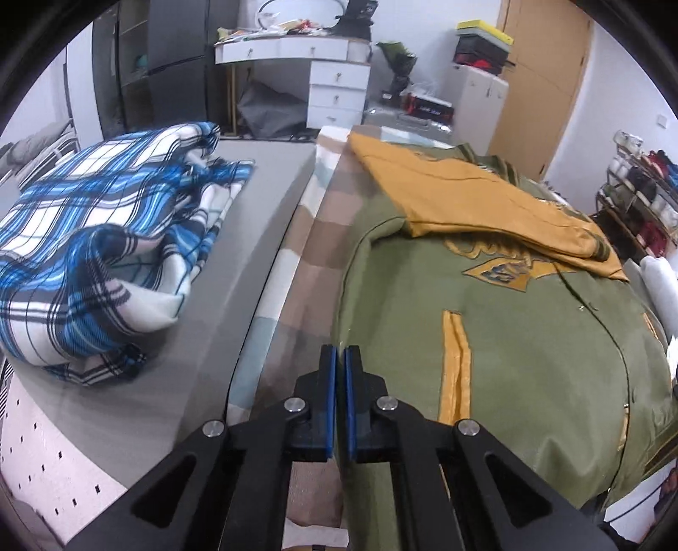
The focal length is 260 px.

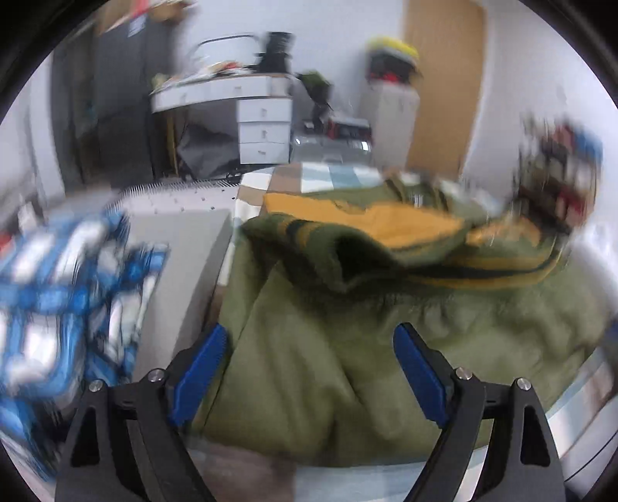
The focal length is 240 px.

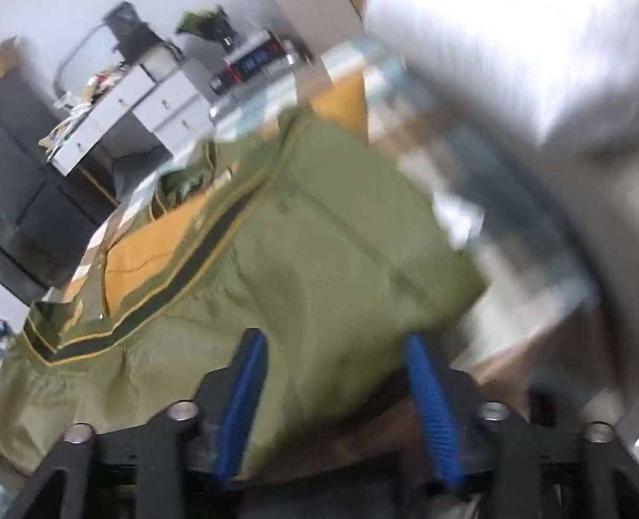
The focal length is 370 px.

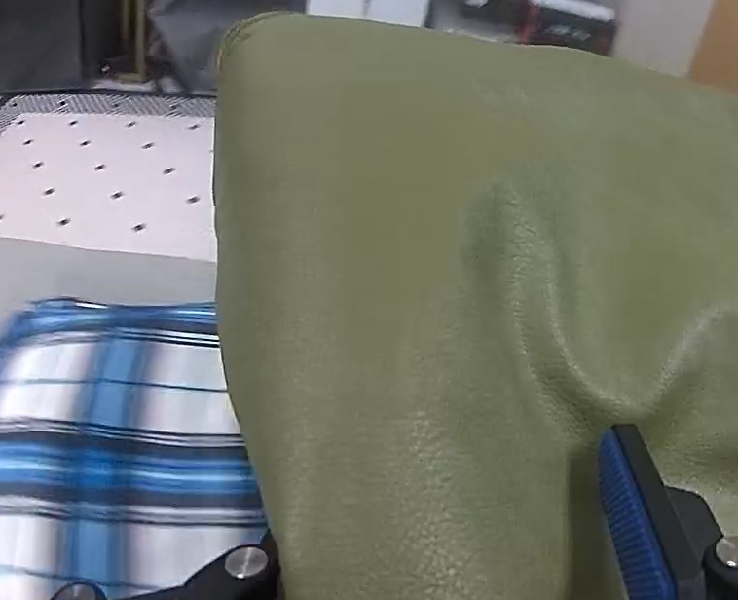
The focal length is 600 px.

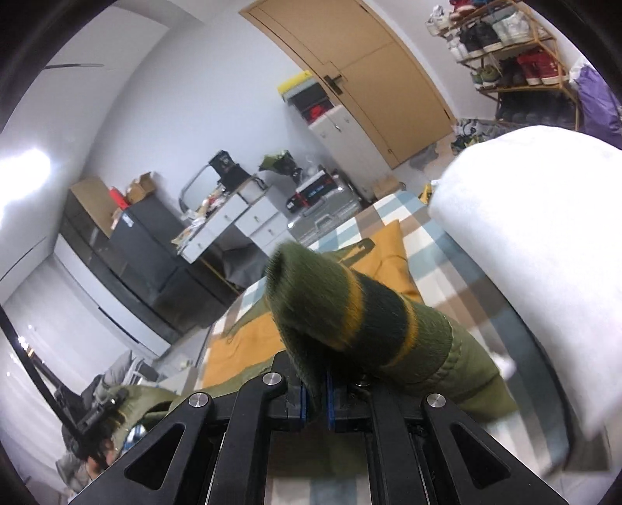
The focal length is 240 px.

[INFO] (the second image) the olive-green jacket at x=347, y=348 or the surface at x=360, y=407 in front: the surface at x=360, y=407
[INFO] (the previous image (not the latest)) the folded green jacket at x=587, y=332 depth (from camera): 12.5 cm
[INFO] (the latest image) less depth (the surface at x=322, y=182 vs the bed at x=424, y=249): the bed at x=424, y=249
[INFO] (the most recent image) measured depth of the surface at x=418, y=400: 6.7 cm
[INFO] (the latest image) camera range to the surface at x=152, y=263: 175.3 cm
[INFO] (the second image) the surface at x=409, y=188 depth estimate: 43.4 cm
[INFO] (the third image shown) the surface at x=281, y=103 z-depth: 54.8 cm
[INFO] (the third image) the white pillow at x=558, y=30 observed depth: 8.7 cm
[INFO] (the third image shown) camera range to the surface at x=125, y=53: 138.1 cm
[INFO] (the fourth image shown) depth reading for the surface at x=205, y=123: 146.9 cm
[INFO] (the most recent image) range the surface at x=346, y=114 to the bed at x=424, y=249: 124.5 cm
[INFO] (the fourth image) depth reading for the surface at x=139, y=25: 149.8 cm
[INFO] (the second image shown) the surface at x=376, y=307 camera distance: 17.1 cm
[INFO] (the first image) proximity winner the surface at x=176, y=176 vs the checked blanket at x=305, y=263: the surface at x=176, y=176
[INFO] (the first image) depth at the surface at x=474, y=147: 124.0 cm
